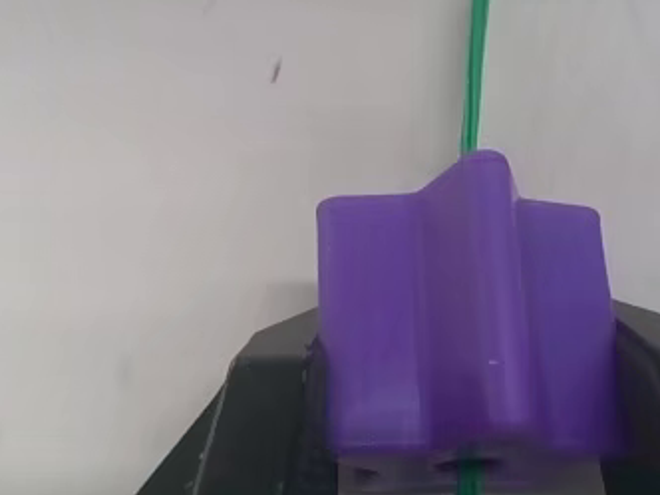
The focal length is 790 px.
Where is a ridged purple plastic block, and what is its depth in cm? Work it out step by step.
Location: (466, 319)
Endpoints: (320, 336), (611, 308)
Span in the image = √((611 - 320)² + (336 - 308)²) = 292 px
Real span ≈ 3.2 cm
Depth = focal length · real span / span in the image = 790 · 3.2 / 292 = 8.7 cm
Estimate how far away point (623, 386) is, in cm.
7.9
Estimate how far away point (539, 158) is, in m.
0.12
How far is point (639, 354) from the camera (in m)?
0.08
